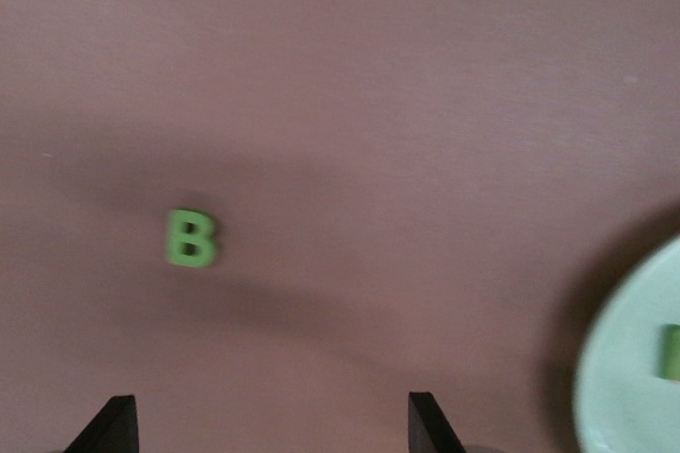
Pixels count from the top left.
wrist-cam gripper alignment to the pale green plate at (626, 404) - 18.7 cm to the right; 4.3 cm down
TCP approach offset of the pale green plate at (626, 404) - 7.7 cm
